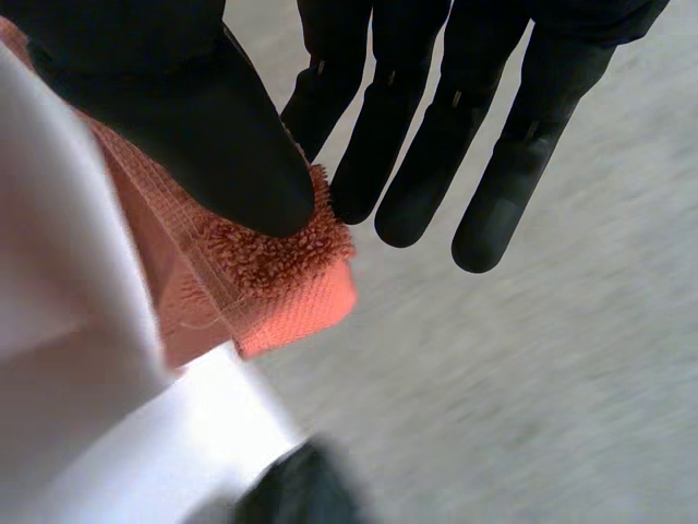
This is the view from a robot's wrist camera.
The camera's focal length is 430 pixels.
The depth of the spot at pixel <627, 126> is 51 centimeters.
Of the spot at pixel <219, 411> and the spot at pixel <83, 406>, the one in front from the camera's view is the spot at pixel <83, 406>.
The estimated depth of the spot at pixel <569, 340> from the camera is 55 centimeters.
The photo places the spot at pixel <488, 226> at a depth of 12 centimeters.
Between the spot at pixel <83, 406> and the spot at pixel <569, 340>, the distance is 54 centimeters.
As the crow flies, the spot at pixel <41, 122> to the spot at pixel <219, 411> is 37 centimeters.
